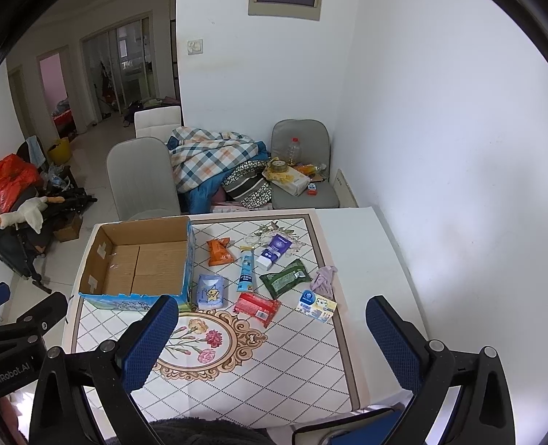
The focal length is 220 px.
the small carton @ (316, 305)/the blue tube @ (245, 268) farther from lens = The blue tube
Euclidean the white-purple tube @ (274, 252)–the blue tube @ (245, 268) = 10.5 cm
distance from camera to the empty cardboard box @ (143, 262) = 62.1 cm
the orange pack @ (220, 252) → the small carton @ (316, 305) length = 31.3 cm
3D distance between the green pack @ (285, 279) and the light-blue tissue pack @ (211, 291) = 20.8 cm
